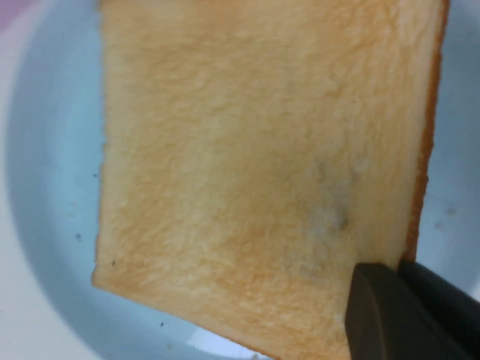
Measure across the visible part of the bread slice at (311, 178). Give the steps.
Real size ≈ 10.3 cm
Opposite edges: (101, 173), (425, 181)
Size in pixels = √((425 − 101)² + (181 − 173)²) = 324 px
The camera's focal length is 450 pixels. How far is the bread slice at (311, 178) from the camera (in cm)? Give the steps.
Distance = focal length × real size ÷ size in pixels = 450 × 10.3 ÷ 324 = 14.3 cm
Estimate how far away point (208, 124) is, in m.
0.147
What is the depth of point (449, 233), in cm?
16.7
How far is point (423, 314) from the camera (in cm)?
9.4
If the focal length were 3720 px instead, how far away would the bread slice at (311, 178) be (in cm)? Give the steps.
Distance = focal length × real size ÷ size in pixels = 3720 × 10.3 ÷ 324 = 118.3 cm
